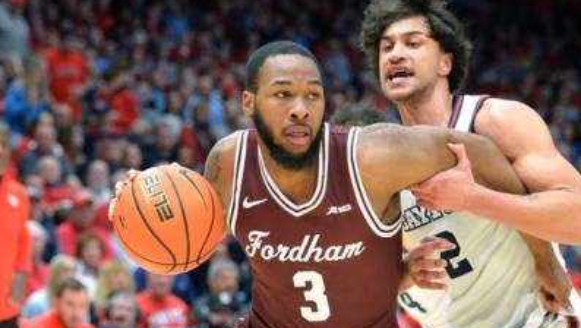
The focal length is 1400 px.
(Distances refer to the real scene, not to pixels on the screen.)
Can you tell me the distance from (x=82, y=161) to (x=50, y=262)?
2.16 metres

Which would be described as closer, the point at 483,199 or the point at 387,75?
the point at 483,199

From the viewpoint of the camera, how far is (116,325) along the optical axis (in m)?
9.05

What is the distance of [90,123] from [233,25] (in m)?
4.75

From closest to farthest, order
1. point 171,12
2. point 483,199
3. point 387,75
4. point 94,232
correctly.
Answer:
point 483,199 → point 387,75 → point 94,232 → point 171,12

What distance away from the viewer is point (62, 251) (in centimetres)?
1037

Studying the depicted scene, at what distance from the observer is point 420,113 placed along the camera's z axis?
456cm

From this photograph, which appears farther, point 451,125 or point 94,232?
point 94,232

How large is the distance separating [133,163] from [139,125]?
1025 millimetres

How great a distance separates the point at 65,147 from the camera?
38.8 feet

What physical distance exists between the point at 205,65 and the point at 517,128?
35.7 ft

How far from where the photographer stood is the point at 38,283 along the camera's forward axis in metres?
9.64

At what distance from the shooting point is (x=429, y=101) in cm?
455

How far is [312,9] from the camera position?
18.9m

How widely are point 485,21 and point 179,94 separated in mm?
8932

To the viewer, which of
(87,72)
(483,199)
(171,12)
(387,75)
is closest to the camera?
(483,199)

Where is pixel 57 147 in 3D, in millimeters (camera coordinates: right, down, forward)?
(-1842, -133, 11184)

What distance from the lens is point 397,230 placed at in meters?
4.08

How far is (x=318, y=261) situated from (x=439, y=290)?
50 cm

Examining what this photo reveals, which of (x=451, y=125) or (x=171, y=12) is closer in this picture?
(x=451, y=125)

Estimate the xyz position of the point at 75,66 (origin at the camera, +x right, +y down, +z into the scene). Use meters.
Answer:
(-2.06, -0.93, 13.54)

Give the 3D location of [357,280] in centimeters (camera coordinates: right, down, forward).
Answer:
(19, 33, 399)

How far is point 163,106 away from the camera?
13.7 metres
